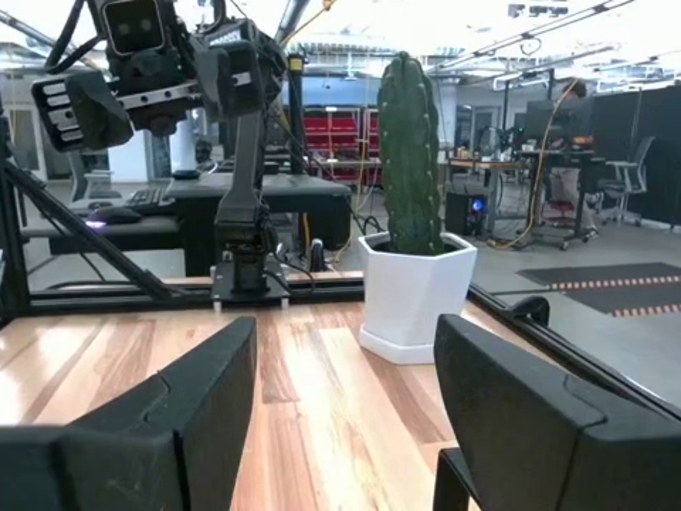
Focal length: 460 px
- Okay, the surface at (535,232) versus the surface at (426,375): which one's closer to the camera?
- The surface at (426,375).
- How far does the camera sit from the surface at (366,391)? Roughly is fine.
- About 55 centimetres.
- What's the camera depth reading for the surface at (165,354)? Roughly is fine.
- About 60 centimetres.
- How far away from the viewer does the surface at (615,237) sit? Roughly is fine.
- About 493 centimetres.
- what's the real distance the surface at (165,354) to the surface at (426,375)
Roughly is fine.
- About 34 centimetres.
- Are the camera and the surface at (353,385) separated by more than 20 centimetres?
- Yes.
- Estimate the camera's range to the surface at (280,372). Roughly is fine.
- About 58 centimetres.
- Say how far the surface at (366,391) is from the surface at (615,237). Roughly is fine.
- About 521 centimetres.
